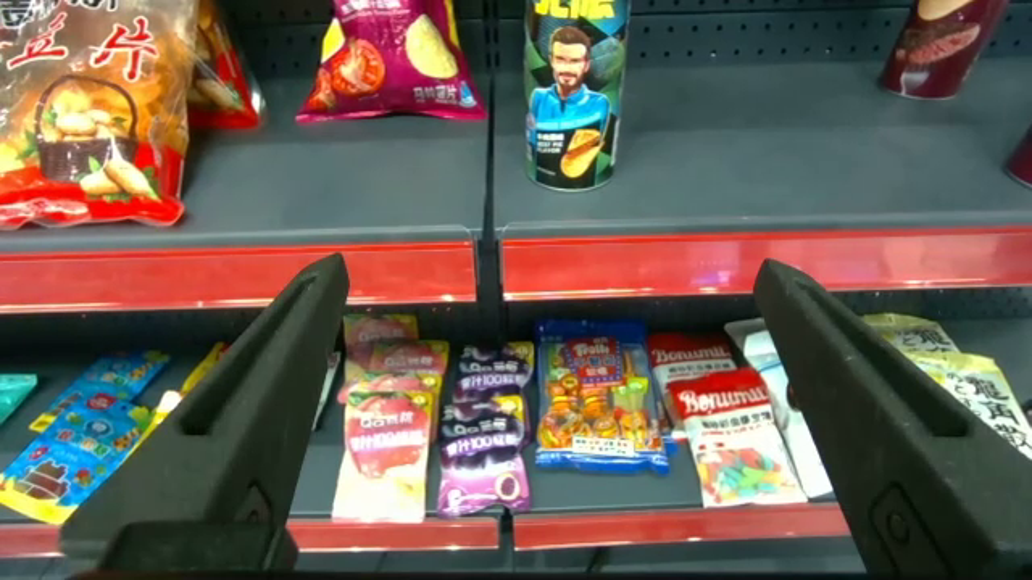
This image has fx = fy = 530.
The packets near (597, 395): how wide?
approximately 15.6 centimetres
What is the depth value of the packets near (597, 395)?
approximately 69.9 centimetres
